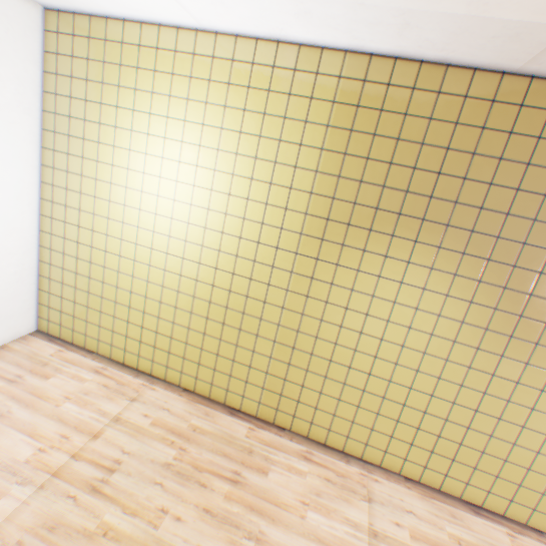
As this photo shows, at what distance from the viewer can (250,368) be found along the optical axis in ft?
13.8

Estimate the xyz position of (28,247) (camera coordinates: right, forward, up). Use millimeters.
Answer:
(-3437, 4462, 361)

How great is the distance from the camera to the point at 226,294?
13.2 ft

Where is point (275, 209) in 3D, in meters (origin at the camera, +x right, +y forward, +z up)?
(0.02, 3.60, 0.72)

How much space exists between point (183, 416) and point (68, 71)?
4.52 metres

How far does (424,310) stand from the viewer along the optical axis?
3.46 m

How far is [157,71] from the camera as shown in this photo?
3530 millimetres

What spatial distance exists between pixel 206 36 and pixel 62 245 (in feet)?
11.0

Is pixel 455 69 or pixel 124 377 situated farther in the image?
pixel 124 377

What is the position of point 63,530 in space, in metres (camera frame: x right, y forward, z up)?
(-1.73, 2.75, -2.12)

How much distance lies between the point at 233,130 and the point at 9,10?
110 inches

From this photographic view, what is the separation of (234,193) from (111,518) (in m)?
3.30

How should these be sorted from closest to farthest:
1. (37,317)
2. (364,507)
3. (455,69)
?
(455,69), (364,507), (37,317)

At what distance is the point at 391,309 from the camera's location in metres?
3.55

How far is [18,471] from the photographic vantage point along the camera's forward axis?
309 centimetres

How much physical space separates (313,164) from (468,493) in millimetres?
4161

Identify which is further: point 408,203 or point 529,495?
point 529,495

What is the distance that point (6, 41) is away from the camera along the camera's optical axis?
342cm

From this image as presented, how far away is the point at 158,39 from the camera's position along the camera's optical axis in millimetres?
3436

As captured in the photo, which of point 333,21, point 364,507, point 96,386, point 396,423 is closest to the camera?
point 333,21

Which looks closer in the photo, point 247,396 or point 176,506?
point 176,506

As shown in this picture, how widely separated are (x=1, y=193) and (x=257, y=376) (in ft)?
12.9

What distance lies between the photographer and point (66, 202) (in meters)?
4.31
